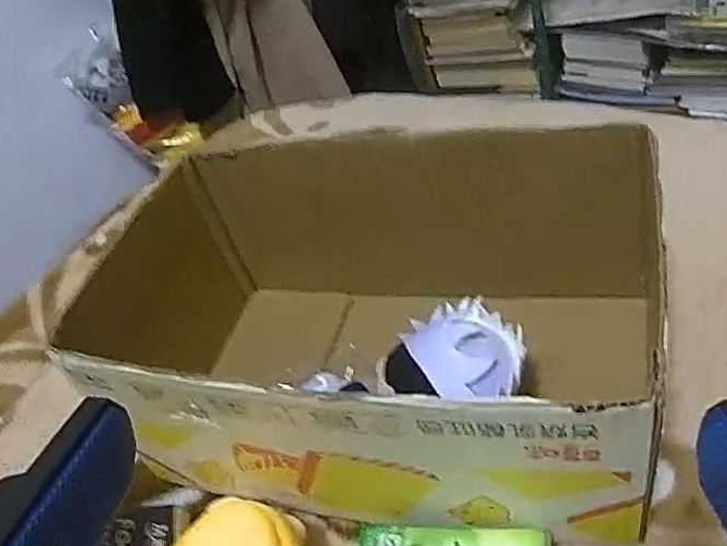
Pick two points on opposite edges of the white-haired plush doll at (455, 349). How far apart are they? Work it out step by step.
True span ≈ 5.8 cm
Edges: (392, 349), (525, 349)
Span in pixels = 525 − 392 = 133 px
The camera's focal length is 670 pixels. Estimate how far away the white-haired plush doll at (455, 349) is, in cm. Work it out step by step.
Depth = focal length × true span ÷ span in pixels = 670 × 5.8 ÷ 133 = 29.2 cm
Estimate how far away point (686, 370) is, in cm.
30.3
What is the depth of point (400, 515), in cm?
26.0
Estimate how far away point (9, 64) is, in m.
1.10
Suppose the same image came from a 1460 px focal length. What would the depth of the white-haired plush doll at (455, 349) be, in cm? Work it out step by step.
Depth = focal length × true span ÷ span in pixels = 1460 × 5.8 ÷ 133 = 63.7 cm
